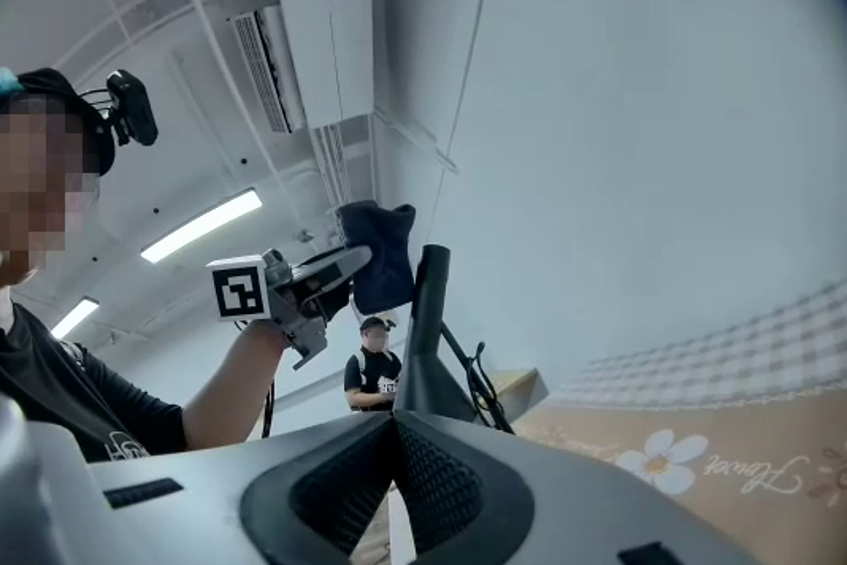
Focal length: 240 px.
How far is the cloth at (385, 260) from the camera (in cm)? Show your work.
Actual size: about 14.2 cm
Edge pixels: (373, 201), (395, 307)
Size in the image = sqrt((395 - 373)^2 + (307 - 201)^2) = 108 px
Distance from the camera = focal length * actual size / size in the image = 240 * 14.2 / 108 = 31.6 cm
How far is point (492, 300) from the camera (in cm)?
164.0
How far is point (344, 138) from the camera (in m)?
2.100
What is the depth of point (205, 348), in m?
2.661
